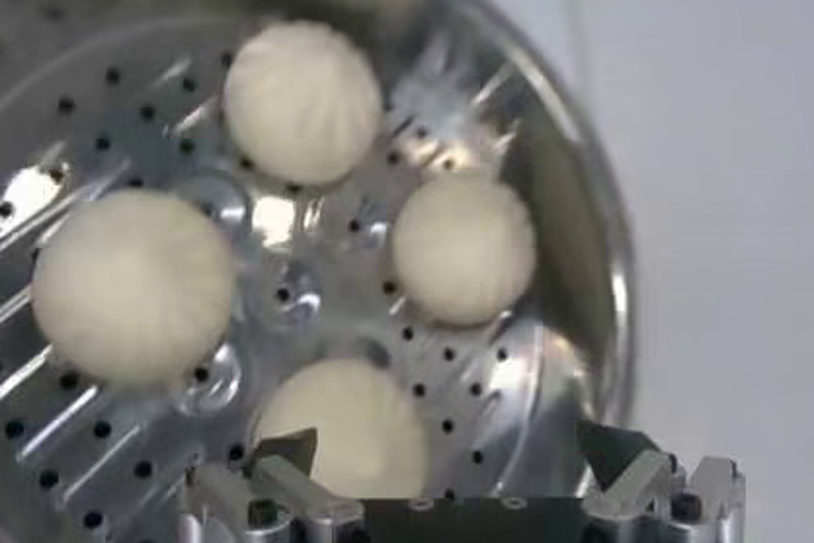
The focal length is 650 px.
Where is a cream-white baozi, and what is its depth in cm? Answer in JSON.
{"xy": [133, 280], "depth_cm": 22.8}
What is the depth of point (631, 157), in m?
0.543
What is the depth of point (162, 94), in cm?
29.9
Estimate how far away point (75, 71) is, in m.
0.283
